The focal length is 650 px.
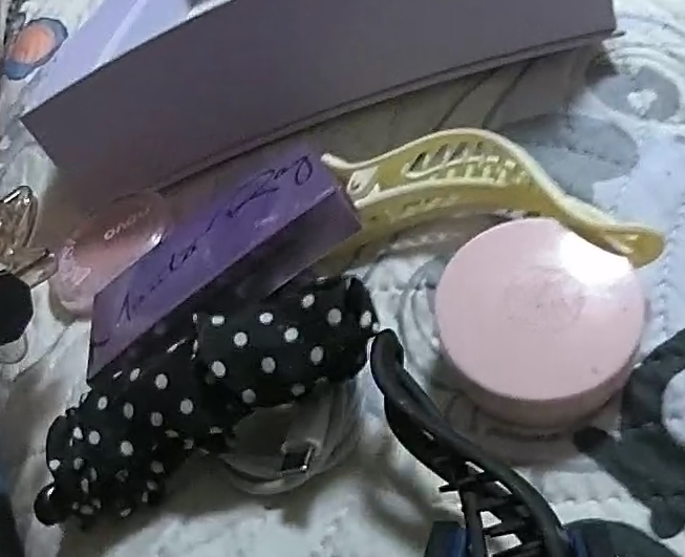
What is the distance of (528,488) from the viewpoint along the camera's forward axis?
0.368ft

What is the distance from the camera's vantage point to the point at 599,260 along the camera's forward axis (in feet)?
0.479

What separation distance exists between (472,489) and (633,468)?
41 mm

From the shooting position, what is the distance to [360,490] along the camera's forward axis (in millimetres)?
147

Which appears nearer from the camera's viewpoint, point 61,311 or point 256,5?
point 256,5

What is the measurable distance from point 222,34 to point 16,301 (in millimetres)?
110

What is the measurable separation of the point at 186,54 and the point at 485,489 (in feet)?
0.577

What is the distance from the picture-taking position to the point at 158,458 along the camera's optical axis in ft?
0.491

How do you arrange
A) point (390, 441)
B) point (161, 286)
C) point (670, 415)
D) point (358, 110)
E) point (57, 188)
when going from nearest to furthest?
point (670, 415) < point (390, 441) < point (161, 286) < point (358, 110) < point (57, 188)

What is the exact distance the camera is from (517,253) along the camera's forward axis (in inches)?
6.03

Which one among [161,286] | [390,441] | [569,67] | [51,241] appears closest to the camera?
[390,441]

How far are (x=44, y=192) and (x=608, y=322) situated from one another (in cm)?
25.9

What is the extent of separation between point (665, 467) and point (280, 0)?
181 mm

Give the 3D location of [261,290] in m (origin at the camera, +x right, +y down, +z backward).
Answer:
(-0.021, 0.003, -0.170)

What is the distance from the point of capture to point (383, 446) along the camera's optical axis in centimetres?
15.4

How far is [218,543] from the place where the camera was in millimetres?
147

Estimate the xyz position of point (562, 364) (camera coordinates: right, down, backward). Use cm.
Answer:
(4.8, 1.9, -13.5)

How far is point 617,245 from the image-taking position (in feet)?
0.486

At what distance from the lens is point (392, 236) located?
198 millimetres

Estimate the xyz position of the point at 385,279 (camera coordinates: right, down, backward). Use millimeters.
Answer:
(13, 0, -189)

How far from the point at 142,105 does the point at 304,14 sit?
2.73 inches

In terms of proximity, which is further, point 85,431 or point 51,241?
point 51,241
